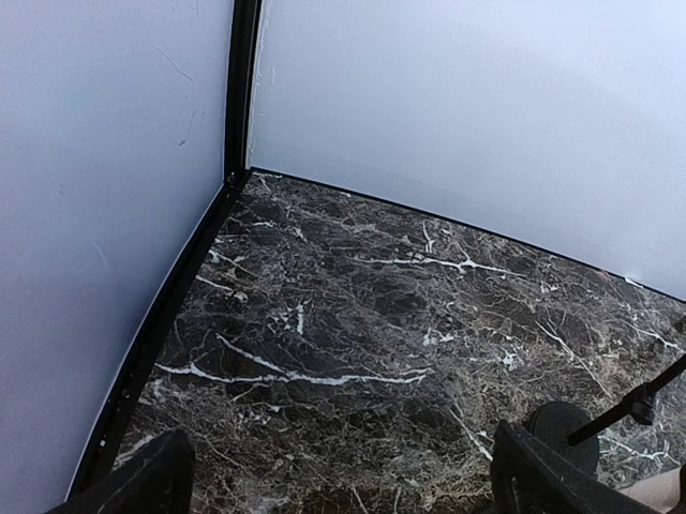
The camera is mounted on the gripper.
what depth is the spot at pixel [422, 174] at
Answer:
56.2 centimetres
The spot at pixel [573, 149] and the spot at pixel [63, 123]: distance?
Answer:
63.6 centimetres
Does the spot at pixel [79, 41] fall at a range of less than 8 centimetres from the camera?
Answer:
no
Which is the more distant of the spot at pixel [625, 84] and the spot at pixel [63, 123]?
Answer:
the spot at pixel [625, 84]
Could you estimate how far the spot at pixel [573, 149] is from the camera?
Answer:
47.8 centimetres
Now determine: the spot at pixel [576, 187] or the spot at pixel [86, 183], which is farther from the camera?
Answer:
the spot at pixel [576, 187]
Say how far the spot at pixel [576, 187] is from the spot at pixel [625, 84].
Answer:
19.9 centimetres
